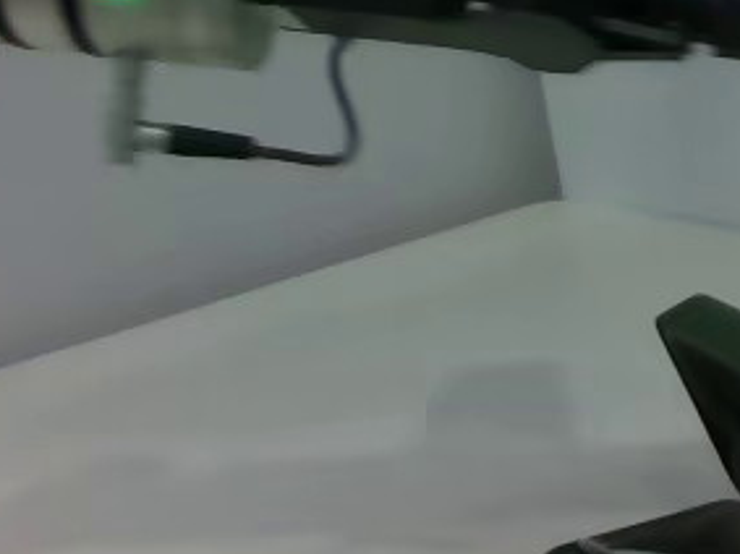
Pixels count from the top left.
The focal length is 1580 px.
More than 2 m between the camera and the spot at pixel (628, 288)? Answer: nope
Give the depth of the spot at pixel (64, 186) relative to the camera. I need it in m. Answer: about 0.771 m
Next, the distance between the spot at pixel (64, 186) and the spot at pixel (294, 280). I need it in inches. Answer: about 5.3 in
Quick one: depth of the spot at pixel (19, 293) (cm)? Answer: about 77.1 cm
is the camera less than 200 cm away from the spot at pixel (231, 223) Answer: yep
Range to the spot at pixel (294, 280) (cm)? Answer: about 83.7 cm
